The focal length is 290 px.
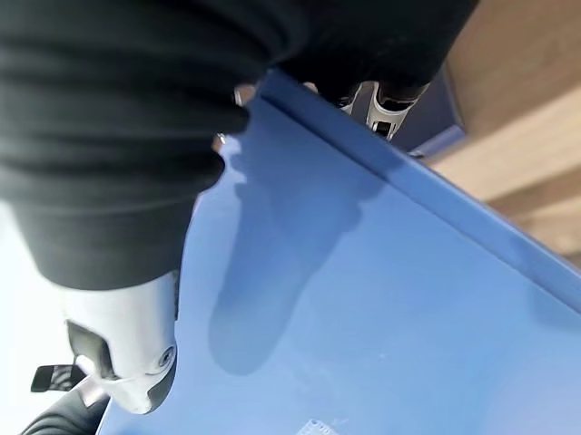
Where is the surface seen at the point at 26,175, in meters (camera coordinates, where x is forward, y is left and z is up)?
(0.062, 0.056, 0.013)

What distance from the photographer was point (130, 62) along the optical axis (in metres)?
0.044

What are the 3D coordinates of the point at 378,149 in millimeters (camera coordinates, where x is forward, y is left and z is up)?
(101, -35, 29)

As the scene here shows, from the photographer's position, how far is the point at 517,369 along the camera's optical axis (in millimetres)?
114

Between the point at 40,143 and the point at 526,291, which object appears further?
the point at 526,291

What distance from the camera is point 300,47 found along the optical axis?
0.212 ft

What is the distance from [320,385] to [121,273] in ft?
0.313

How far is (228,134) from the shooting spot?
0.200ft

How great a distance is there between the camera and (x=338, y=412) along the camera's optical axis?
12.2 cm

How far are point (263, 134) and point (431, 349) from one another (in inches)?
4.34

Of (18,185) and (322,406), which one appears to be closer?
(18,185)

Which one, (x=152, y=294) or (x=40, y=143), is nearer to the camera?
(x=40, y=143)

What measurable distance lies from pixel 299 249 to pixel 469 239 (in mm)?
66

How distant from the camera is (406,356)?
113 millimetres

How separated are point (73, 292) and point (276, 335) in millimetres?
72

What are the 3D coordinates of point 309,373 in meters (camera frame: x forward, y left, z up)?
(0.118, -0.013, -0.059)

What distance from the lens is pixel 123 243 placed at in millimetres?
67

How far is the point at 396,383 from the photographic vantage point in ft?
0.375

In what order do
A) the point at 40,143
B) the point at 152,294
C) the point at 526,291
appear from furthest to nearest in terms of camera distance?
the point at 526,291 → the point at 152,294 → the point at 40,143

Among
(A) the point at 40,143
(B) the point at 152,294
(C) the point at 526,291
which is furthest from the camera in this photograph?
(C) the point at 526,291

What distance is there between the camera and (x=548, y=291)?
105 millimetres

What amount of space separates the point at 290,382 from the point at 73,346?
0.086 m

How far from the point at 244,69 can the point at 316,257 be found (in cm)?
8.4
